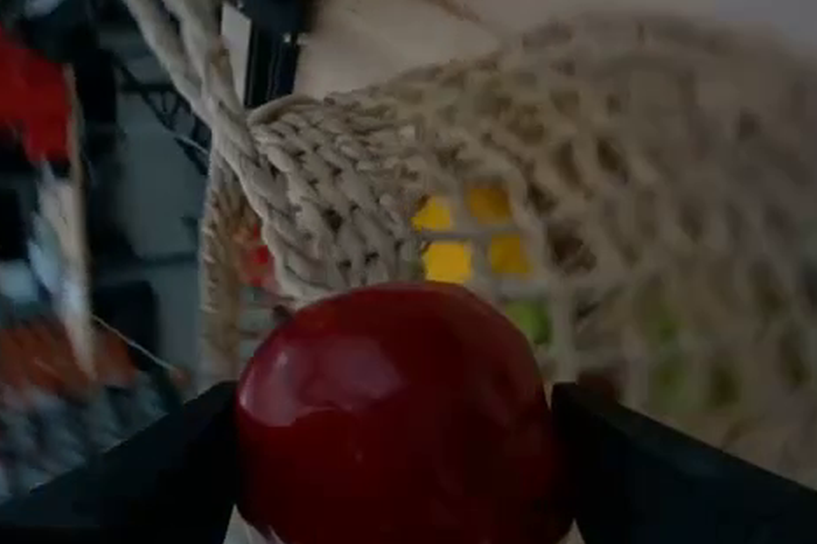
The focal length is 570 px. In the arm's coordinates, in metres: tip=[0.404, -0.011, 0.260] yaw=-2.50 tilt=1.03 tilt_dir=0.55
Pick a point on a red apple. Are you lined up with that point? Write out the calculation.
Red apple: pixel (394, 452)
Spot straight below the gripper: (795, 304)
Gap right in the picture: about 0.023 m (as if seen from straight overhead; perspective puts the point's pixel left of the landing spot)
Gap up in the picture: about 0.007 m (as if seen from straight overhead; perspective puts the point's pixel below the landing spot)
Picture right, in the arm's axes = (cos(yaw), sin(yaw)) = (cos(-2.50), sin(-2.50)) = (-0.801, -0.598)
Picture up, in the arm's axes = (-sin(yaw), cos(yaw)) = (0.598, -0.801)
Move = gap right * picture right + gap up * picture up = 0.023 * (-0.801, -0.598) + 0.007 * (0.598, -0.801) = (-0.014, -0.019) m
New position = tip + move = (0.404, -0.011) + (-0.014, -0.019) = (0.390, -0.030) m
Length of the move = sqrt((-0.014)^2 + (-0.019)^2) = 0.024 m
Lined up (within 0.02 m)? 0.024 >= 0.02, so no
